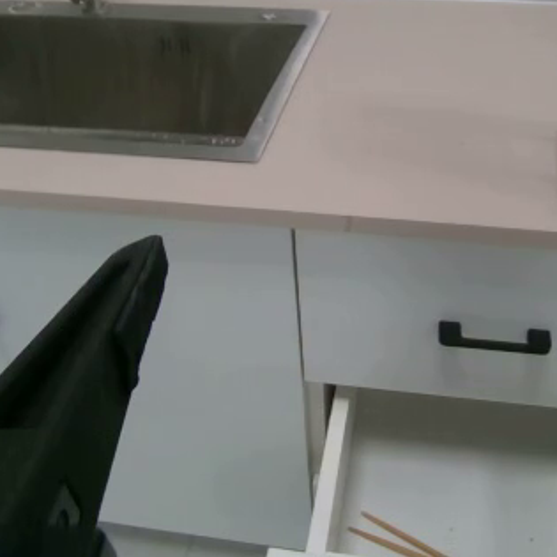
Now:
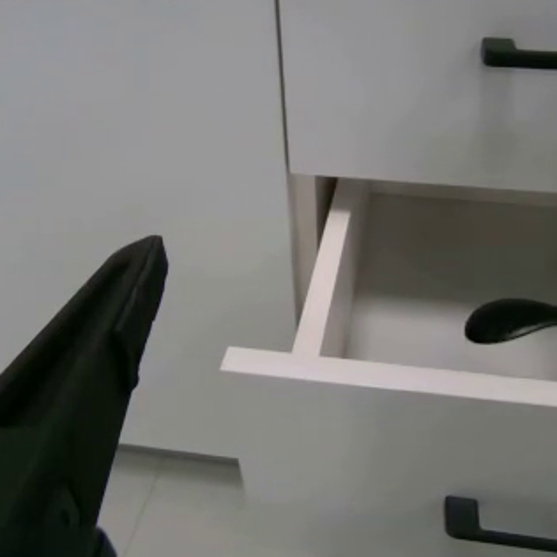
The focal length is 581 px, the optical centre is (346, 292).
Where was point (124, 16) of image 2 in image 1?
[191, 297]
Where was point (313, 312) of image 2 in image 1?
[323, 499]
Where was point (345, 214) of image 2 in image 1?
[346, 400]
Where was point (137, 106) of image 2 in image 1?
[195, 342]
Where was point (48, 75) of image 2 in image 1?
hidden
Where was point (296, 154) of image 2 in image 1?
[309, 369]
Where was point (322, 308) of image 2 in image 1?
[329, 496]
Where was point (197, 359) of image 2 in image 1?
[230, 483]
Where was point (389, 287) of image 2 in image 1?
[379, 428]
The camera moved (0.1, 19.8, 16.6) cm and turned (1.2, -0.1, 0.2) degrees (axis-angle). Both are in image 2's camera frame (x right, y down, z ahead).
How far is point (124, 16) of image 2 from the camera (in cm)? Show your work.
Match in image 1: (191, 297)
Lens distortion: small
Without the rotation = (191, 297) rotated by (-1.2, 0.1, -0.2) degrees = (192, 310)
Parallax in y = 310 - 16 = 294 px
Pixels from centre = 310 - 292 = 18 px
Depth = (focal length * move down - pixels from centre * move ahead) / parallax = (581 * 19.8 - 18 * 16.6) / 294 = (11503.8 - 298.8) / 294 = 11205 / 294 = 38.1 cm
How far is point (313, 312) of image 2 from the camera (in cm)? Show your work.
Match in image 1: (323, 499)
Lens distortion: small
Without the rotation = (323, 499) rotated by (-1.2, 0.1, -0.2) degrees = (325, 513)
Parallax in y = 513 - 312 = 201 px
Pixels from centre = 513 - 292 = 221 px
Depth = (focal length * move down - pixels from centre * move ahead) / parallax = (581 * 19.8 - 221 * 16.6) / 201 = (11503.8 - 3668.6) / 201 = 7835.2 / 201 = 39.0 cm
